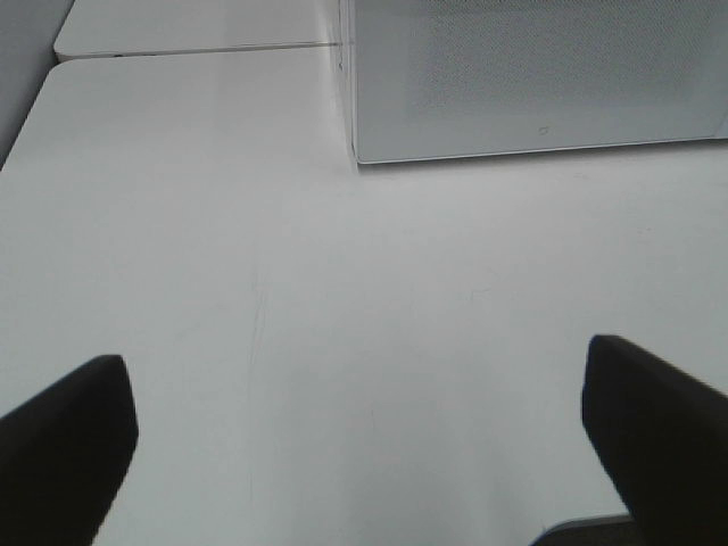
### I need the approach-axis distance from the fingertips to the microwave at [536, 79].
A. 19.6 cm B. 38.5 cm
B. 38.5 cm

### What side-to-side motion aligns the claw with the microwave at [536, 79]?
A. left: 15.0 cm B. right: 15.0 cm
B. right: 15.0 cm

